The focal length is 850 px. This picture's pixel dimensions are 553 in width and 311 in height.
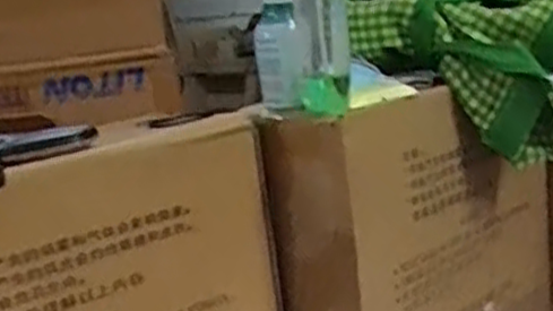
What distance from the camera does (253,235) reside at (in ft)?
1.96

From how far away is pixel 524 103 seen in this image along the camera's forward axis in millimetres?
636

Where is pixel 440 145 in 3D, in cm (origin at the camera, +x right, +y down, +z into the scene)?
(12.5, -0.8, 64.2)

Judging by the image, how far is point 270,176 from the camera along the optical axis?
60.6cm

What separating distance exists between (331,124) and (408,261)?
0.420 ft

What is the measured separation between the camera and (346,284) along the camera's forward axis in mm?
582

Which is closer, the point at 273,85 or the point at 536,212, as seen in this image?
the point at 273,85

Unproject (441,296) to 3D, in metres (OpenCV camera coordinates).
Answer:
(0.129, 0.110, 0.658)

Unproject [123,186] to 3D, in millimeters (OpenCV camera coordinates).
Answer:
(-94, 19, 530)

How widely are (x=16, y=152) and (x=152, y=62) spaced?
252mm

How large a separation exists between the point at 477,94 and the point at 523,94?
33 mm

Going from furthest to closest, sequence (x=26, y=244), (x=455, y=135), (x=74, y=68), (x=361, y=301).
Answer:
(x=74, y=68), (x=455, y=135), (x=361, y=301), (x=26, y=244)

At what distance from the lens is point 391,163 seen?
1.976 feet

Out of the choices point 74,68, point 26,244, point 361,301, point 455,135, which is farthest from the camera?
point 74,68

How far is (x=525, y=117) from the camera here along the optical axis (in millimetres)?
638

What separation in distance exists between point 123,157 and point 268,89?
14.5 centimetres

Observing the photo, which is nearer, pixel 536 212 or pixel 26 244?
pixel 26 244

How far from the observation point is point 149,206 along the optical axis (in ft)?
1.80

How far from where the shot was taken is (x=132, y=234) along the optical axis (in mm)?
541

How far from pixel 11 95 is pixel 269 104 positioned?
25.6cm

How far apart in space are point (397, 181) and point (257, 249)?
111 millimetres

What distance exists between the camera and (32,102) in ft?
2.48

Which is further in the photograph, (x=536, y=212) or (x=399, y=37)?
(x=536, y=212)
